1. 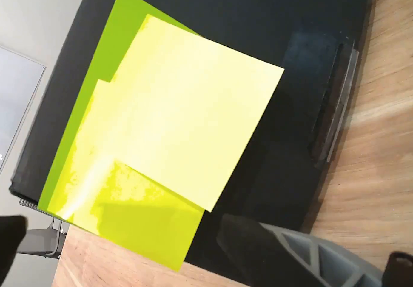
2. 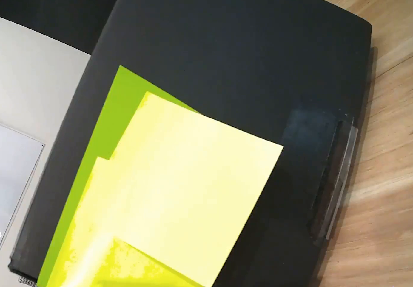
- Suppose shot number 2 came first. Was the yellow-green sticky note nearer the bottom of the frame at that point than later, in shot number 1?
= yes
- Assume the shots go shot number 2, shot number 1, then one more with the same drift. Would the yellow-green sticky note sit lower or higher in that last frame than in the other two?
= higher
